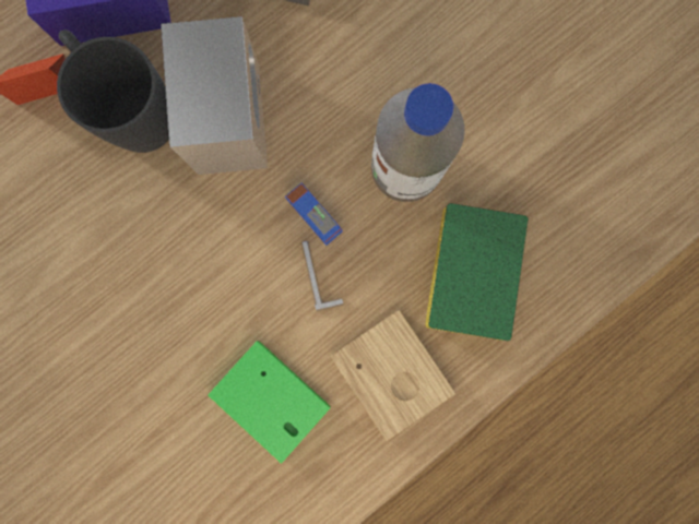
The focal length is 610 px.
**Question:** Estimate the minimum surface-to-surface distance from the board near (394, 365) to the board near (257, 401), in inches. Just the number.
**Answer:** 1

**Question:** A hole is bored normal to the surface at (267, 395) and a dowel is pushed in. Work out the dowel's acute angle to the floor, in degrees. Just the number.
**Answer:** 90

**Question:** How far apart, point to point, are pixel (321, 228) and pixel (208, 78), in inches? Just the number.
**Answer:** 6

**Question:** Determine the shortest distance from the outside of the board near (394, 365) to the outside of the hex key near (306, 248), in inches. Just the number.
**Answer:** 1

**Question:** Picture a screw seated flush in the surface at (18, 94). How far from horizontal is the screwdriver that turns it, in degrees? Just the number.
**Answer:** 0

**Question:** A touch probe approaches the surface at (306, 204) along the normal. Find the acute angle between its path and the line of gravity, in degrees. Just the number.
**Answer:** 0

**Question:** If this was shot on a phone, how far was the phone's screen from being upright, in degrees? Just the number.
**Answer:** 84

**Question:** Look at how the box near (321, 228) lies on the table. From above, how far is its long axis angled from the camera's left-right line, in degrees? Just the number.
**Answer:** 49

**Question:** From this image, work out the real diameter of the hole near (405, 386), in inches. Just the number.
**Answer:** 1

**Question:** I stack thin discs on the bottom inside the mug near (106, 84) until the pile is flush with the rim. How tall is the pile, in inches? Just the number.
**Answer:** 3

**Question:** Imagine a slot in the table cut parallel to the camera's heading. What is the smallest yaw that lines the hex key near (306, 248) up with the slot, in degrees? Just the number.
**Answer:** 15

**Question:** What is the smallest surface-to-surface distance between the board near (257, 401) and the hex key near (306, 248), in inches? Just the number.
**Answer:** 2

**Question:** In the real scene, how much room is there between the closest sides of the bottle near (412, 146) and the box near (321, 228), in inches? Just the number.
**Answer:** 2

